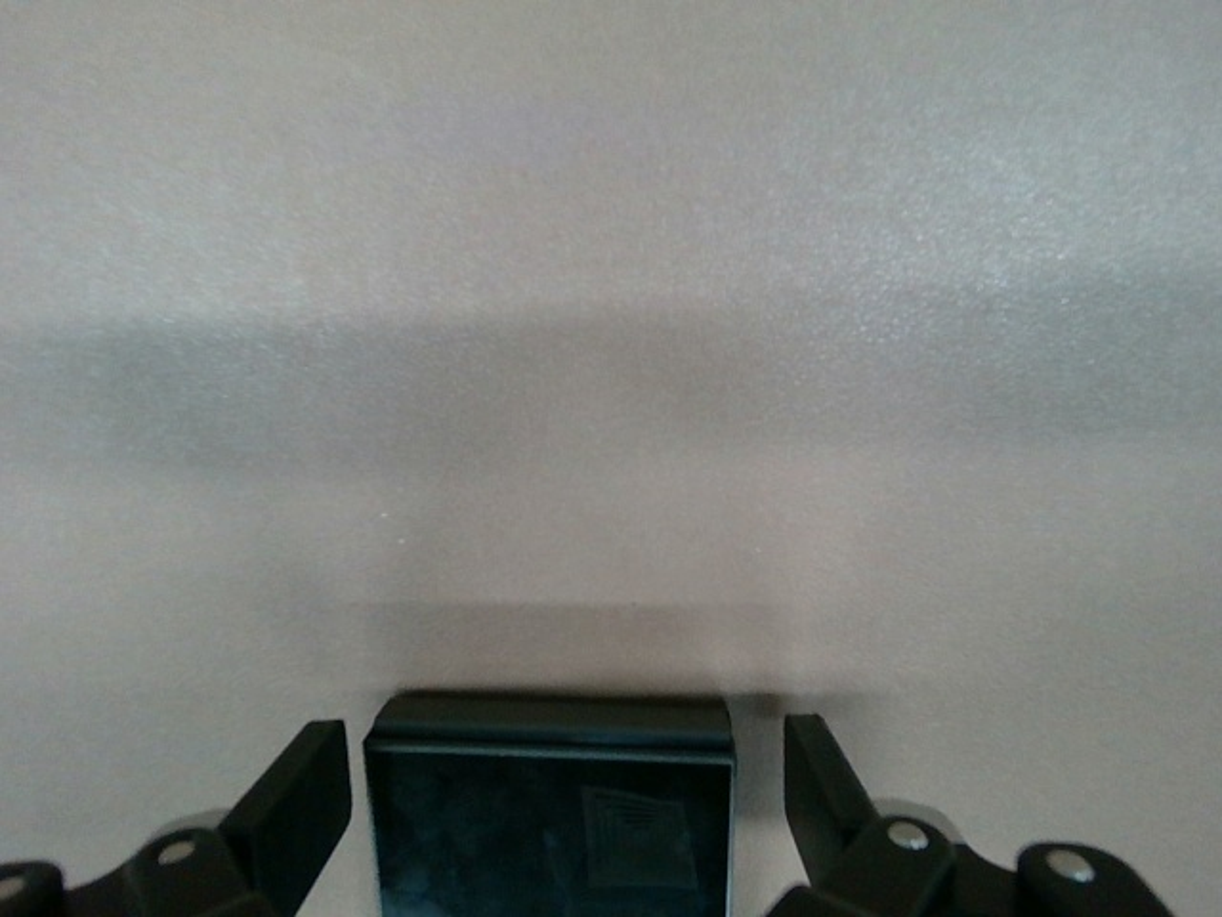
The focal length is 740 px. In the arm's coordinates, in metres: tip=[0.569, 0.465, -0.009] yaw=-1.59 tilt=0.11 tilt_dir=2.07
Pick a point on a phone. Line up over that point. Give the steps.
Phone: pixel (548, 803)
Spot straight below the gripper: (566, 730)
Gap right in the image ≈ 0.000 m
Gap up in the image ≈ -0.002 m
Image right, in the arm's axes = (cos(yaw), sin(yaw)) = (cos(-1.59), sin(-1.59)) = (-0.019, -1.000)
Image up, in the arm's axes = (-sin(yaw), cos(yaw)) = (1.000, -0.019)
Move = gap right × image right + gap up × image up = 0.000 × (-0.019, -1.000) + (-0.002) × (1.000, -0.019) = (-0.002, 0.000) m
Goal = tip + move = (0.569, 0.465) + (-0.002, 0.000) = (0.567, 0.465) m
Distance to move = √((-0.002)² + 0.000²) = 0.002 m
Lined up to begin with (within 0.02 m)? 0.002 < 0.02, so yes
